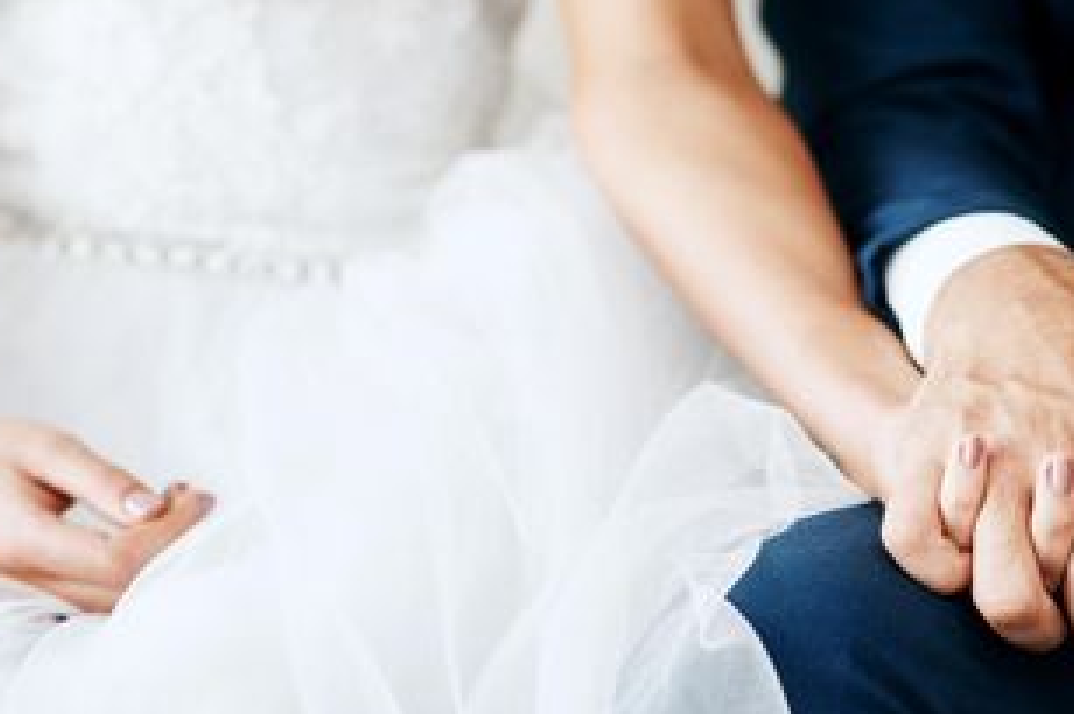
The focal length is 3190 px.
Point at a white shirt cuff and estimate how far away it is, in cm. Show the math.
Location: (949, 257)
Edge pixels: (890, 306), (1019, 215)
Size in the image = √((1019 − 890)² + (306 − 215)²) = 158 px
Physical size ≈ 7.6 cm
Depth = focal length × physical size / size in the image = 3190 × 7.6 / 158 = 153.4 cm
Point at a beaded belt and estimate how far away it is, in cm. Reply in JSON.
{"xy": [166, 250], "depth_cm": 172.3}
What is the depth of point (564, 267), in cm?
159.0
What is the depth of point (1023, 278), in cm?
145.4
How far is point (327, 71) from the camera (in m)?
1.717
